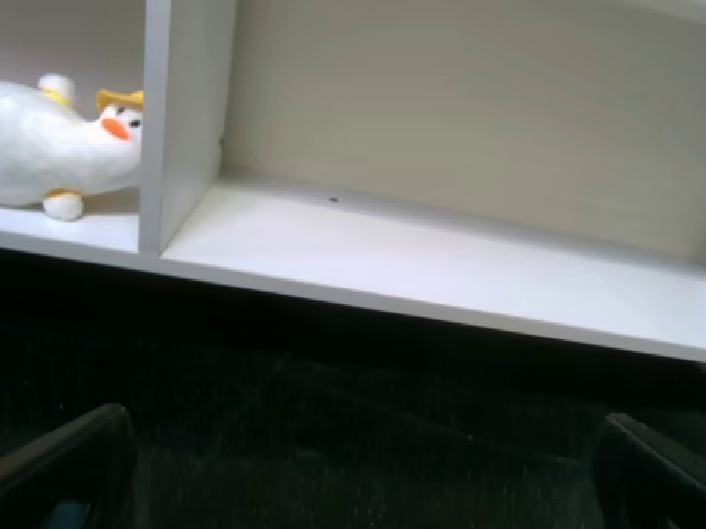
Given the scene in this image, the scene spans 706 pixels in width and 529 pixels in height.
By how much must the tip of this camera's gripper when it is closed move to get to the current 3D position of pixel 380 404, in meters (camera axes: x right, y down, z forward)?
(0.018, 0.072, 0.255)

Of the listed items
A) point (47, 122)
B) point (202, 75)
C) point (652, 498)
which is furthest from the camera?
point (202, 75)

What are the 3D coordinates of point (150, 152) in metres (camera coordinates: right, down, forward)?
(-0.111, -0.062, 0.268)

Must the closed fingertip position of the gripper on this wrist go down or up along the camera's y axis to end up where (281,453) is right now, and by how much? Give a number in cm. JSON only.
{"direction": "down", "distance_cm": 8.6}

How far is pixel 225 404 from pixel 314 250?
122 mm

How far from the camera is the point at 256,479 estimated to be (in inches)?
10.93

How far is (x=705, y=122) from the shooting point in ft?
1.547

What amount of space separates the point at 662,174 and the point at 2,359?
1.986 feet

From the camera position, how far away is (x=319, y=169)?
1.572ft

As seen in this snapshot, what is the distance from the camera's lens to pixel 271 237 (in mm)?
354

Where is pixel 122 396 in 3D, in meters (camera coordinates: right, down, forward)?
(-0.149, 0.085, 0.313)

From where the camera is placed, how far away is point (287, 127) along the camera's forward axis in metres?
0.458

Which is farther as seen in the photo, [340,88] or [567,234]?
[567,234]

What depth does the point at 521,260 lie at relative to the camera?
1.382 feet

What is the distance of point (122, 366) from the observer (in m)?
0.337

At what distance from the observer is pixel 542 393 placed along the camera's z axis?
403 millimetres

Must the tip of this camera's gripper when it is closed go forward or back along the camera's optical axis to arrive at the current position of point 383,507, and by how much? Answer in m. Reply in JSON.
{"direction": "forward", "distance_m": 0.178}

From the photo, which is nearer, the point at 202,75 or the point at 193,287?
the point at 202,75

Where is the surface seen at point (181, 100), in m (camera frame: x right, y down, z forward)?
(-0.101, -0.097, 0.287)

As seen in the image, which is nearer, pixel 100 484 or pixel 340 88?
pixel 100 484

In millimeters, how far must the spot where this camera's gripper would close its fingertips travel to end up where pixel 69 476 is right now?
53

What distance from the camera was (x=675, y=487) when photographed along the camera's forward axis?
72 millimetres

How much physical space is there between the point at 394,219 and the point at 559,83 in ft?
0.664

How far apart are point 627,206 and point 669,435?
243mm

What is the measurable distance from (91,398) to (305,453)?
139 millimetres

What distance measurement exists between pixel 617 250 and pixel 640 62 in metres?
0.188

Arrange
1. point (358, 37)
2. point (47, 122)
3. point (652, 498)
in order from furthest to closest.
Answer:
point (358, 37)
point (47, 122)
point (652, 498)
